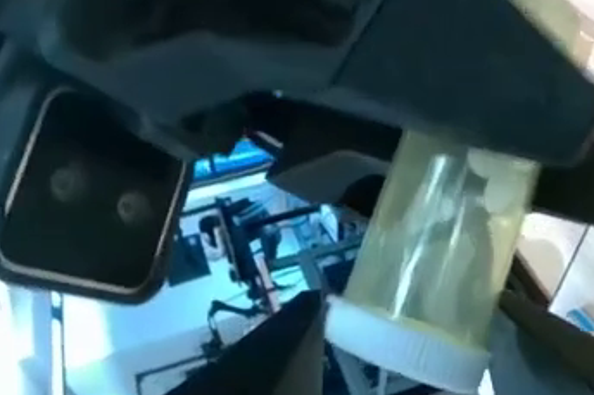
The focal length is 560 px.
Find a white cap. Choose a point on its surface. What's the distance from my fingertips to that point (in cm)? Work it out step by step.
Where the fingertips would meet: pixel (402, 317), depth ≈ 11.0 cm
White cap: pixel (404, 345), depth ≈ 9.4 cm
Forward = object depth - fingertip depth = 9.4 - 11.0 = -1.6 cm
Right of the fingertips ≈ -0.1 cm
Down from the fingertips ≈ 0.2 cm
Distance = √(forward² + right² + down²) = √((-1.6)² + (-0.1)² + 0.2²) = 1.6 cm
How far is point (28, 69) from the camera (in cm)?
11.4
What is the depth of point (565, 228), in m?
0.445
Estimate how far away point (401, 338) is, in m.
0.094
